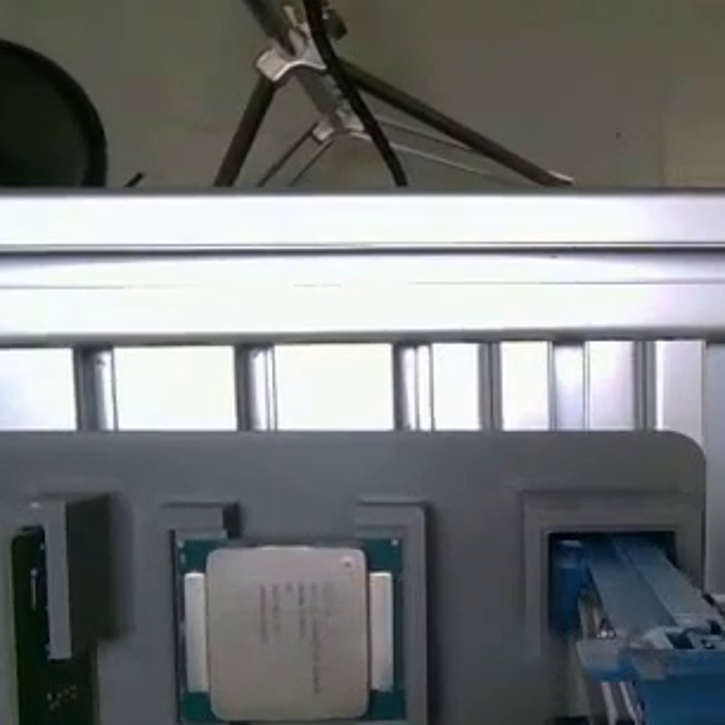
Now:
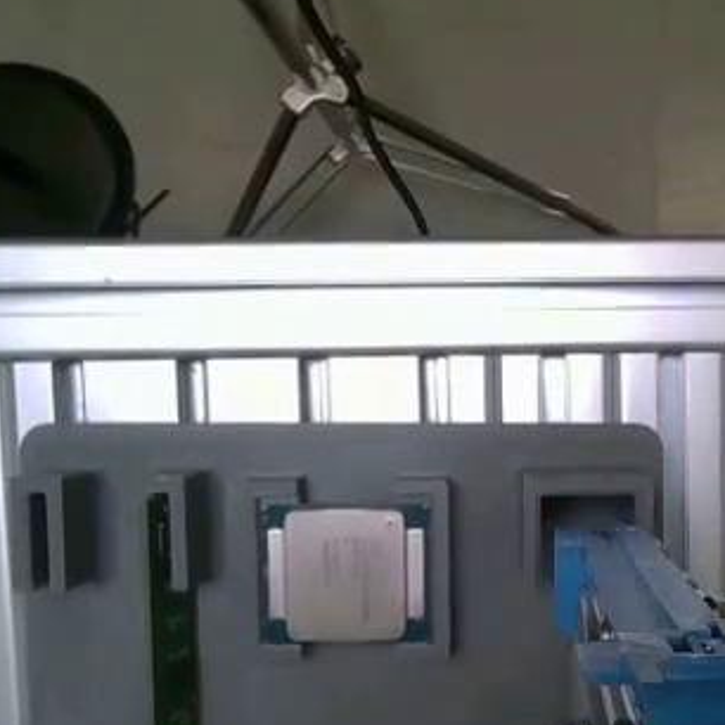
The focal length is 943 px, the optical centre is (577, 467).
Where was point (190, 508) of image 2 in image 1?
[73, 546]
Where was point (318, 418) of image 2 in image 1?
[263, 425]
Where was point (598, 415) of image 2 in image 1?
[625, 421]
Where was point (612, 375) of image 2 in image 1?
[642, 369]
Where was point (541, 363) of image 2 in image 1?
[552, 353]
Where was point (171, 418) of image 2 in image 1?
[68, 424]
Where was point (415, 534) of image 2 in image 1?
[382, 579]
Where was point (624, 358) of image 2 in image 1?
[655, 347]
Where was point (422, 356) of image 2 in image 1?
[398, 344]
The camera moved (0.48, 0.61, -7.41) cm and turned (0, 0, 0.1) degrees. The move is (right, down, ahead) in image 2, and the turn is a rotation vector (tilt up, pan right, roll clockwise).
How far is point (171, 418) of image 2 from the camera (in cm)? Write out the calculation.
In image 1: (68, 424)
Lens distortion: small
Without the rotation = (68, 424) rotated by (0, 0, -0.1) degrees = (68, 425)
Parallax in x = 68 - 171 = -103 px
Pixels from centre = 68 - 577 = -509 px
Depth = (focal length × move right - pixels from centre × move ahead) / parallax = (943 × 0.48 - (-509) × (-7.41)) / (-103) = (452.64 - 3771.69) / (-103) = -3319.05 / (-103) = 32.2 cm
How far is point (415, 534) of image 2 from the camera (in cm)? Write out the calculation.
In image 1: (382, 579)
Lens distortion: small
Without the rotation = (382, 579) rotated by (0, 0, -0.1) degrees = (382, 579)
Parallax in y = 579 - 534 = 45 px
Pixels from centre = 579 - 467 = 112 px
Depth = (focal length × move down - pixels from centre × move ahead) / parallax = (943 × 0.61 - 112 × (-7.41)) / 45 = (575.23 - (-829.92)) / 45 = 1405.15 / 45 = 31.2 cm
